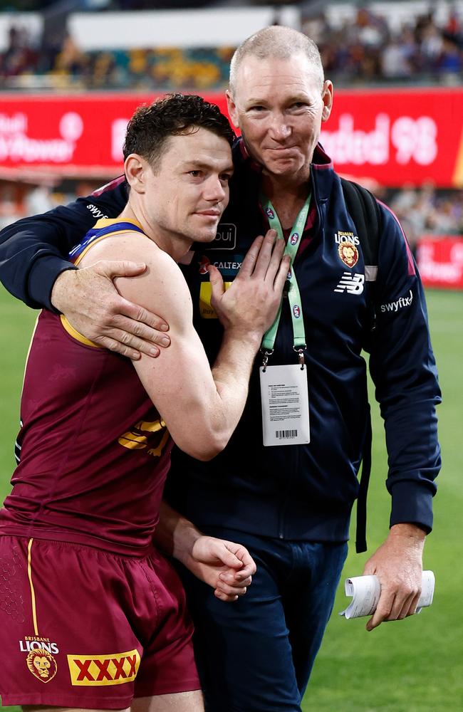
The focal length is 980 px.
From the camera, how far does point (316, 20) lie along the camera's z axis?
26047 mm

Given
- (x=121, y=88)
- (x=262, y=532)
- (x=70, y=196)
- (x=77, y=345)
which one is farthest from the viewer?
(x=70, y=196)

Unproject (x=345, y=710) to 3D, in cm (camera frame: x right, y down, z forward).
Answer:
(48, 150, 416)

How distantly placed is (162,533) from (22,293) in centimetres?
79

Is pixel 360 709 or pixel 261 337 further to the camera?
pixel 360 709

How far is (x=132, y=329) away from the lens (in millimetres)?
2279

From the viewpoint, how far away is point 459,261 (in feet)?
65.6

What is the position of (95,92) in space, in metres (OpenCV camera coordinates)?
(-3.05, -5.92, 22.09)

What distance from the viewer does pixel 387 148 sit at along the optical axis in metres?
19.8

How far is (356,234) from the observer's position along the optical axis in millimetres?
2893

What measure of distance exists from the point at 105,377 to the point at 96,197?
33.6 inches

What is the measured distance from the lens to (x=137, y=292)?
232 centimetres

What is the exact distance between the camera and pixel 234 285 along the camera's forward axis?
2730 mm

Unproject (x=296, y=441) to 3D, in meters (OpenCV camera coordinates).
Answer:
(0.19, 0.25, 2.80)

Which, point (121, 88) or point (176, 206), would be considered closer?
point (176, 206)

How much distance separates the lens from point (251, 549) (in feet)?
9.21

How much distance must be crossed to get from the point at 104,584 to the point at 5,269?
3.04 ft

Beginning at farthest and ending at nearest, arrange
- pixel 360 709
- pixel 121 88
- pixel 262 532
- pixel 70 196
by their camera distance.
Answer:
pixel 70 196, pixel 121 88, pixel 360 709, pixel 262 532

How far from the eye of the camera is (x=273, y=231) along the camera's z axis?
9.21ft

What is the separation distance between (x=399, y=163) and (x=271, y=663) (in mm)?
18051

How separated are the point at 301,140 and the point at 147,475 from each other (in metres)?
1.01

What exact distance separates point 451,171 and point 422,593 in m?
17.7

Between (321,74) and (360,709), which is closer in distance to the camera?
(321,74)
